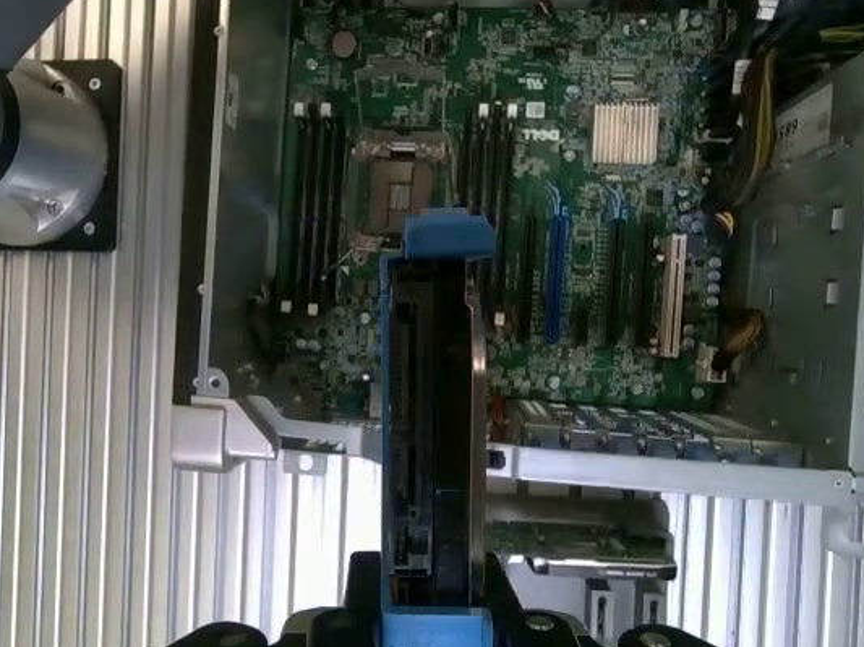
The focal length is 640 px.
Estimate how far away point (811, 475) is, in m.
0.305
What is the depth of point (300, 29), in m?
0.490
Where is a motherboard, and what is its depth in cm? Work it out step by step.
Pixel: (547, 122)
Opposite edges: (281, 209), (704, 217)
Span in the image = sqrt((704 - 281)**2 + (217 - 209)**2) = 423 px
Real span ~ 30.9 cm
Distance = focal length * real span / span in the image = 640 * 30.9 / 423 = 46.8 cm
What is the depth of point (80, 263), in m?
0.534
